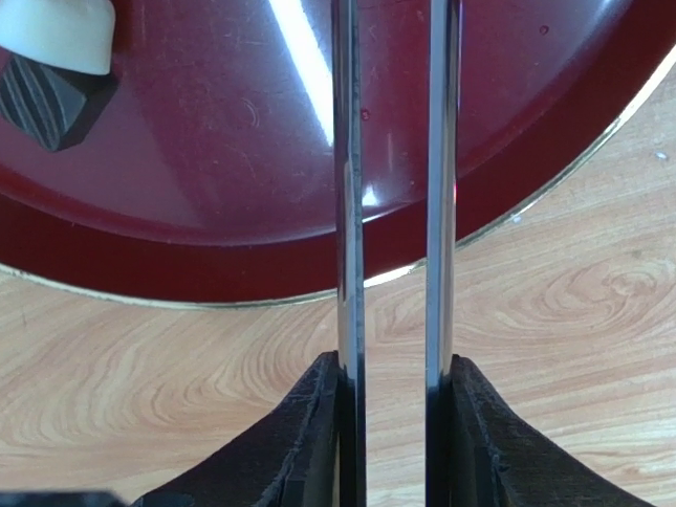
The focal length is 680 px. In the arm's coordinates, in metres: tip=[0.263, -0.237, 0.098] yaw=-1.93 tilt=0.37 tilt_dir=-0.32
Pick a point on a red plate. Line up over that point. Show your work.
Red plate: pixel (178, 211)
Where the gripper would land: (402, 245)
Offset right in the picture ≈ -0.074 m
Offset up in the picture ≈ 0.002 m
Picture right, in the arm's axes = (cos(yaw), sin(yaw)) = (cos(-1.93), sin(-1.93)) = (-0.352, -0.936)
Picture up, in the arm's axes = (-sin(yaw), cos(yaw)) = (0.936, -0.352)
Move = offset right · picture right + offset up · picture up = -0.074 · (-0.352, -0.936) + 0.002 · (0.936, -0.352) = (0.028, 0.069) m
New position = tip + move = (0.263, -0.237) + (0.028, 0.069) = (0.291, -0.168) m
Length of the move = √(0.028² + 0.069²) = 0.074 m
Lined up before the move (within 0.02 m)? 0.074 ≥ 0.02, so no
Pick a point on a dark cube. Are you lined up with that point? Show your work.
Dark cube: pixel (48, 98)
Where the gripper would land: (402, 245)
Offset right in the picture ≈ -0.099 m
Offset up in the picture ≈ 0.043 m
Picture right, in the arm's axes = (cos(yaw), sin(yaw)) = (cos(-1.93), sin(-1.93)) = (-0.352, -0.936)
Picture up, in the arm's axes = (-sin(yaw), cos(yaw)) = (0.936, -0.352)
Move = offset right · picture right + offset up · picture up = -0.099 · (-0.352, -0.936) + 0.043 · (0.936, -0.352) = (0.075, 0.078) m
New position = tip + move = (0.263, -0.237) + (0.075, 0.078) = (0.338, -0.159) m
Length of the move = √(0.075² + 0.078²) = 0.108 m
Lined up (within 0.02 m)? 0.108 ≥ 0.02, so no
